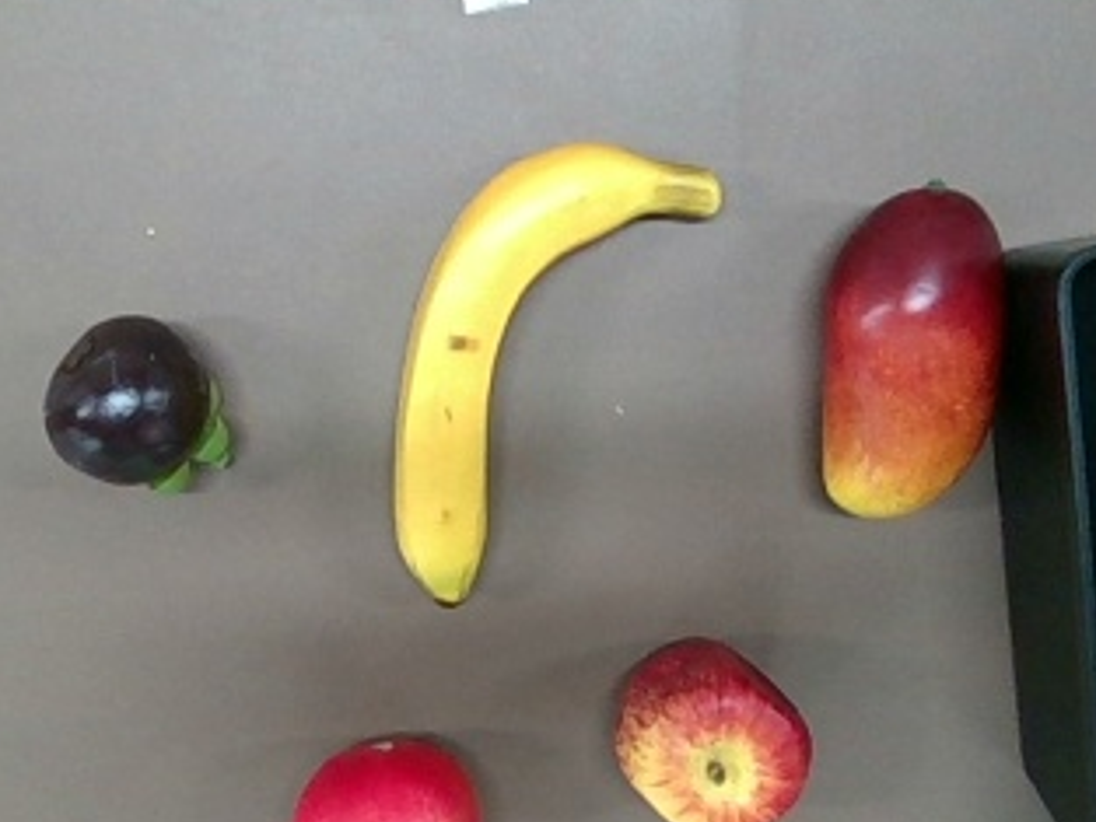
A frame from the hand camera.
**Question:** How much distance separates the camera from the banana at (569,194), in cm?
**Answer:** 48.9 centimeters

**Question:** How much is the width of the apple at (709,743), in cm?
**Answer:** 7.6 centimeters

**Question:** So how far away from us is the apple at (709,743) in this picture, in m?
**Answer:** 0.488 meters

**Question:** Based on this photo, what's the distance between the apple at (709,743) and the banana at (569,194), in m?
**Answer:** 0.204 meters

